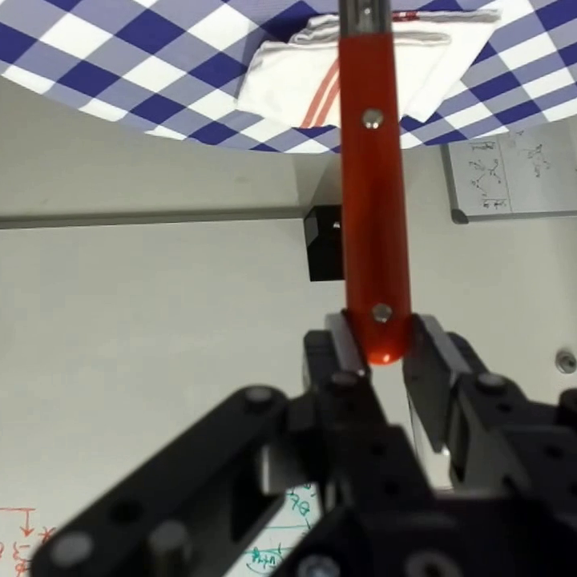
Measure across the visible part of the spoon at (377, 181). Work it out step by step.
Actual size ≈ 1.7 cm
Edge pixels: (341, 183), (403, 180)
Apparent size = √((403 - 341)² + (183 - 180)²) = 62 px
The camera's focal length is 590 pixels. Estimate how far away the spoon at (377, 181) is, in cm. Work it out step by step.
Depth = focal length × actual size / apparent size = 590 × 1.7 / 62 = 16.2 cm
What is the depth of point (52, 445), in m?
1.166
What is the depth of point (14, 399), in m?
1.175
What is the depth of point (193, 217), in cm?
133.1
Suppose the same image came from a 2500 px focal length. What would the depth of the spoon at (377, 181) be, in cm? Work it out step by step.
Depth = focal length × actual size / apparent size = 2500 × 1.7 / 62 = 68.5 cm
